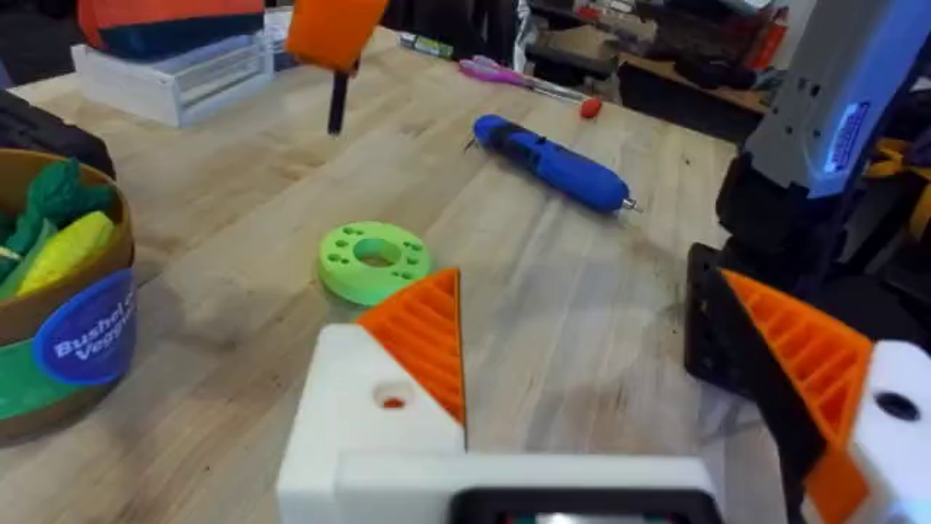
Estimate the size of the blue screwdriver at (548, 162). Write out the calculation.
Physical span ≈ 21.6 cm
Edges: (475, 125), (637, 207)
Span in the image = sqrt((637 - 475)^2 + (207 - 125)^2) = 182 px
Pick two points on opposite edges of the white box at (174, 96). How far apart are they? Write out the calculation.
Physical span ≈ 7.1 cm
Edges: (172, 57), (176, 125)
Span in the image = sqrt((176 - 172)^2 + (125 - 57)^2) = 68 px
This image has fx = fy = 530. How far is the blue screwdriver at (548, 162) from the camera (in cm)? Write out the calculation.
Distance from the camera = focal length * physical span / span in the image = 530 * 21.6 / 182 = 62.9 cm
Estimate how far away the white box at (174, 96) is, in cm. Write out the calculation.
Distance from the camera = focal length * physical span / span in the image = 530 * 7.1 / 68 = 55.3 cm
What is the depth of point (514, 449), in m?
0.33
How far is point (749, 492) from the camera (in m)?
0.34
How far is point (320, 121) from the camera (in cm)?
62.1
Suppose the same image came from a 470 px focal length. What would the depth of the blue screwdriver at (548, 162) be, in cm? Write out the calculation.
Distance from the camera = focal length * physical span / span in the image = 470 * 21.6 / 182 = 55.8 cm
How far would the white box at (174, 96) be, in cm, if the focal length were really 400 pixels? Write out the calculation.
Distance from the camera = focal length * physical span / span in the image = 400 * 7.1 / 68 = 41.8 cm
